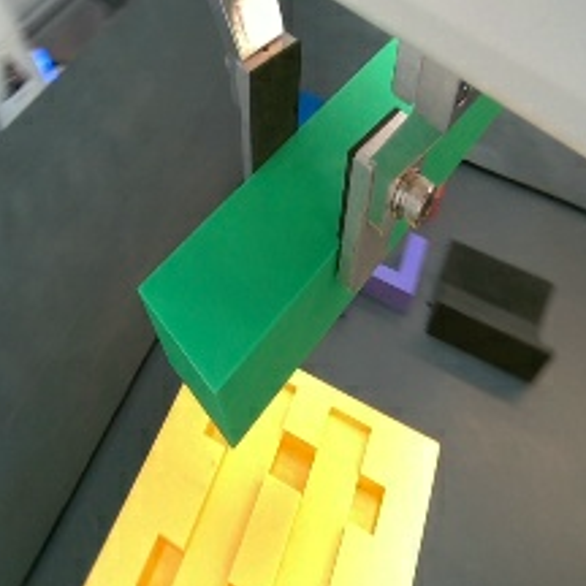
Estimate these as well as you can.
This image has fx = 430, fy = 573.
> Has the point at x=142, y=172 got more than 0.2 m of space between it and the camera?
yes
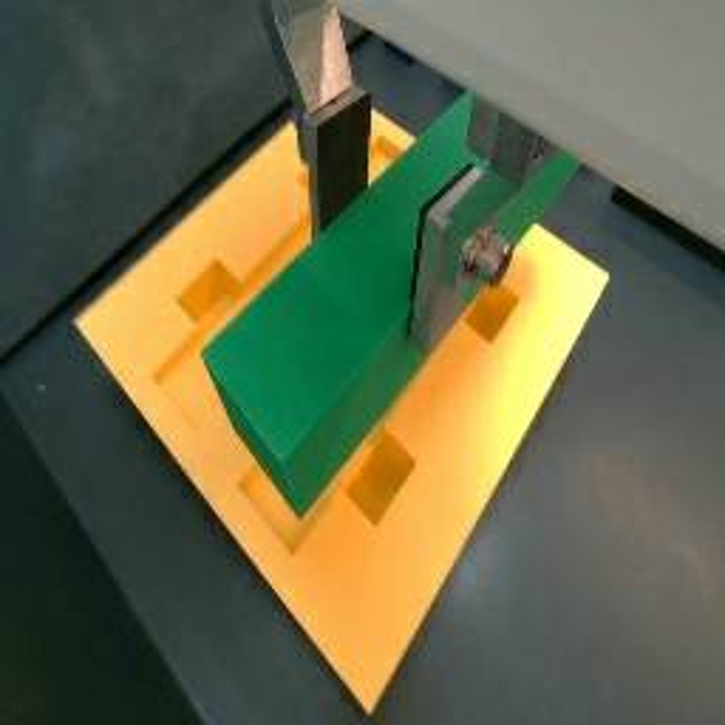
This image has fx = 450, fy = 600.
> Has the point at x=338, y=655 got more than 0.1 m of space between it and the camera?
yes
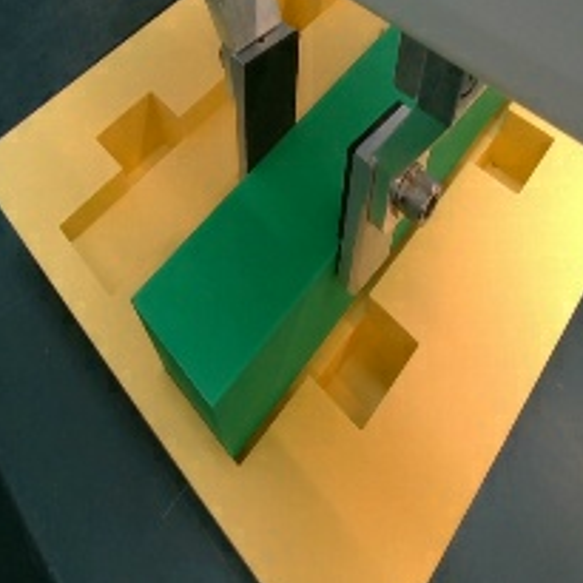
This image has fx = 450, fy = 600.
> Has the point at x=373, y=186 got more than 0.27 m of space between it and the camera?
no
